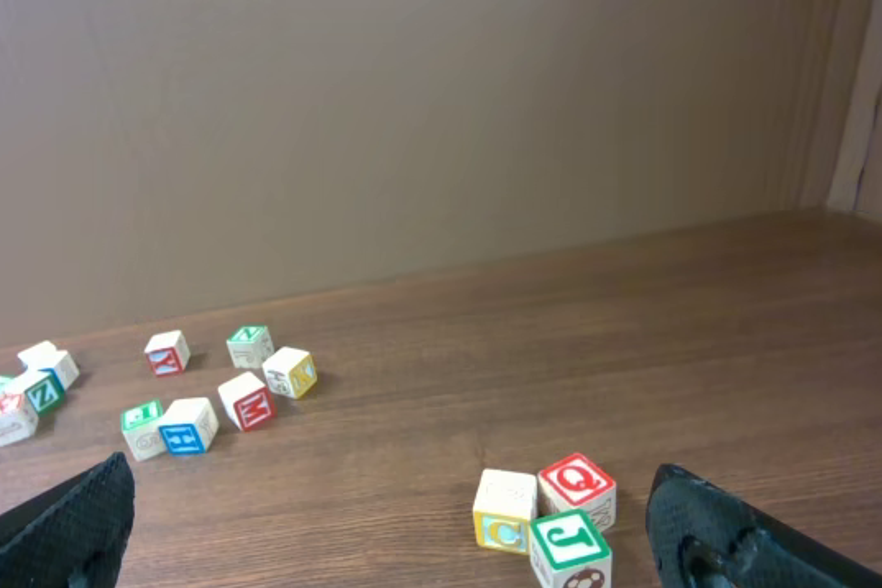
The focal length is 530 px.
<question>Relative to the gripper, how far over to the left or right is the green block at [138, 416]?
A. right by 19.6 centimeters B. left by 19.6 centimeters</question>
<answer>B. left by 19.6 centimeters</answer>
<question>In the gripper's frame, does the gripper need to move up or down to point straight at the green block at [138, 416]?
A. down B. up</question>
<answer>A. down</answer>
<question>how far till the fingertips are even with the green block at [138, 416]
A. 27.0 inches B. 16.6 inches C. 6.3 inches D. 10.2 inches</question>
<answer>D. 10.2 inches</answer>
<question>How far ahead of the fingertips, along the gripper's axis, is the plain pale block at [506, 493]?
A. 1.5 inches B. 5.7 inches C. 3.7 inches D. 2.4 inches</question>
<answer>B. 5.7 inches</answer>
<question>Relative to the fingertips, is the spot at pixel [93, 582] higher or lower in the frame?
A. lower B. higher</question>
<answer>A. lower</answer>
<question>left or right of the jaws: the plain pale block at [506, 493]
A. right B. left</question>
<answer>A. right</answer>
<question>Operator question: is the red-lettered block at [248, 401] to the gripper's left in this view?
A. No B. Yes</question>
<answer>B. Yes</answer>
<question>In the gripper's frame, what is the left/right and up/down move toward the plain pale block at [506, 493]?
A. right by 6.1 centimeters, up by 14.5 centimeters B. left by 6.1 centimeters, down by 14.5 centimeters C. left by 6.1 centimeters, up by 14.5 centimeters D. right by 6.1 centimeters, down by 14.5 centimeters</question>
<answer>D. right by 6.1 centimeters, down by 14.5 centimeters</answer>
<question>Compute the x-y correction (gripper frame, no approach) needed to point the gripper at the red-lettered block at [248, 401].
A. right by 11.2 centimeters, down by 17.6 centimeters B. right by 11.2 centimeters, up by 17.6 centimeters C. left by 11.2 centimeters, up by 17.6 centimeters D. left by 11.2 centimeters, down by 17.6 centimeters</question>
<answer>D. left by 11.2 centimeters, down by 17.6 centimeters</answer>
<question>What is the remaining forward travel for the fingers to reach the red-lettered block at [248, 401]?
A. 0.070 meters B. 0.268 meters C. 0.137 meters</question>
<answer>B. 0.268 meters</answer>
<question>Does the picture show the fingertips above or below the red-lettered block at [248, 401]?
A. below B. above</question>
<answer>A. below</answer>
